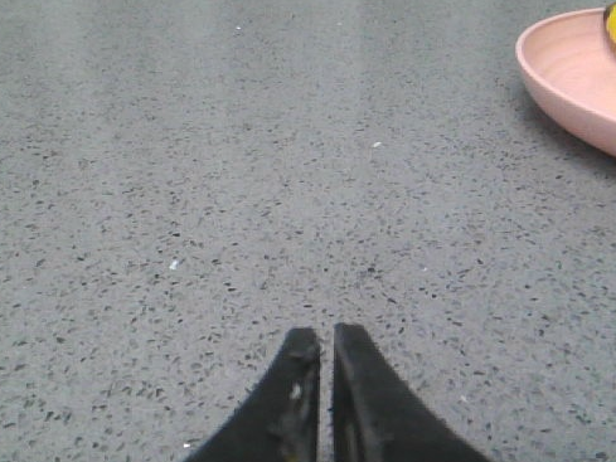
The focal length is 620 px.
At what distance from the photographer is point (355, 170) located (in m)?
0.27

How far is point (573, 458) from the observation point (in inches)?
5.96

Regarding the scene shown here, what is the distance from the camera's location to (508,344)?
18.3 centimetres

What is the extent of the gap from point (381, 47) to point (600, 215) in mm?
213

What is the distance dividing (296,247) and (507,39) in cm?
26.6

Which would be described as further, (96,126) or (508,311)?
(96,126)

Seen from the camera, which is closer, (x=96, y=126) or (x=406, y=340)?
(x=406, y=340)

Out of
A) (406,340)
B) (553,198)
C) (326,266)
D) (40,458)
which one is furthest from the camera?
(553,198)

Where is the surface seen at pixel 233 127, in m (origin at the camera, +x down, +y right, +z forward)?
(-0.051, -0.037, 0.307)

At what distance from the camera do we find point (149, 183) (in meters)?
0.26

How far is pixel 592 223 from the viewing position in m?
0.23

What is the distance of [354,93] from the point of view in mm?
341

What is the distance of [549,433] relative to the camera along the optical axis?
0.517ft

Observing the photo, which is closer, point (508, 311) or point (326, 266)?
point (508, 311)

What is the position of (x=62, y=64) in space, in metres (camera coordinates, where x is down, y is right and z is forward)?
(-0.101, -0.149, 0.383)

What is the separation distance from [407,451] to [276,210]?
0.18 meters

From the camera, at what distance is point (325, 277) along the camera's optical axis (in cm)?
21.0

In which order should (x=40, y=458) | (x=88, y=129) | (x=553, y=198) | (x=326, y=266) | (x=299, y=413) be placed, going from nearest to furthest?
1. (x=299, y=413)
2. (x=40, y=458)
3. (x=326, y=266)
4. (x=553, y=198)
5. (x=88, y=129)

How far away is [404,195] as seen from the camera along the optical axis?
25.2 centimetres

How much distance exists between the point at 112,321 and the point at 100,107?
0.17m

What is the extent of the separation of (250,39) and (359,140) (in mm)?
168

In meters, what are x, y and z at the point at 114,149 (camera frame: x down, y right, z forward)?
(-0.038, -0.090, 0.290)

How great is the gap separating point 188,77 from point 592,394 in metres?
0.28
